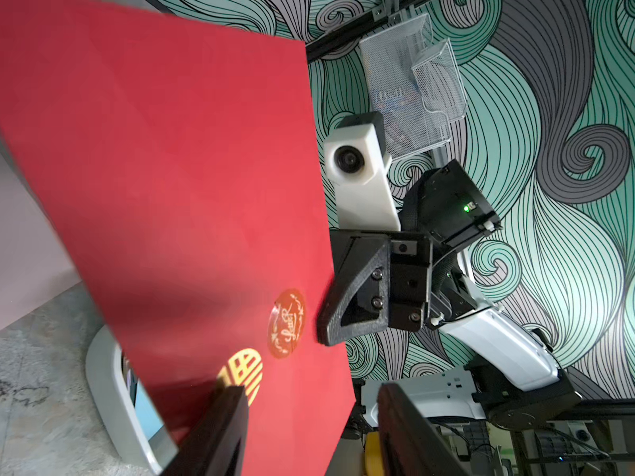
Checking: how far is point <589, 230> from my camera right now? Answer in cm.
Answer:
63.6
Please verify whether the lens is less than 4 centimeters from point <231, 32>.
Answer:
no
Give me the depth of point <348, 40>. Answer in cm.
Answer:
71.1
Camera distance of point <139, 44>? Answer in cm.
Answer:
6.2
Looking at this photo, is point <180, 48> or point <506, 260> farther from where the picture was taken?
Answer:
point <506, 260>
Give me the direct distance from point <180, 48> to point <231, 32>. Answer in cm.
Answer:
2.3
